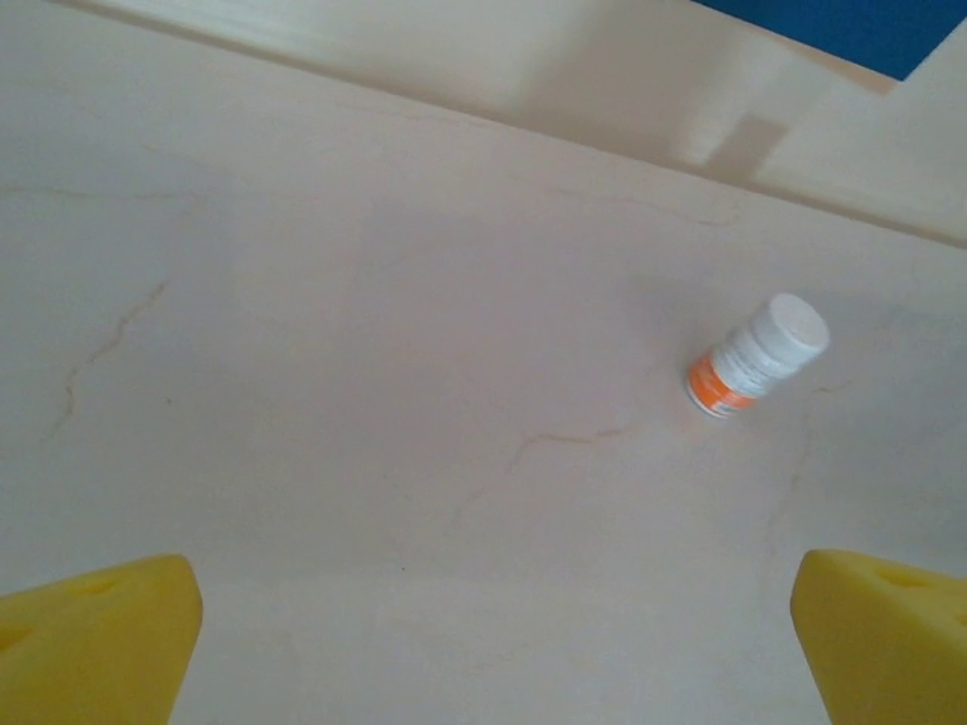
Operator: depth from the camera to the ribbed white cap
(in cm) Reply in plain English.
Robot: Depth: 32.8cm.
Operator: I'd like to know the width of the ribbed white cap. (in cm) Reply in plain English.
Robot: Best guess: 4.0cm.
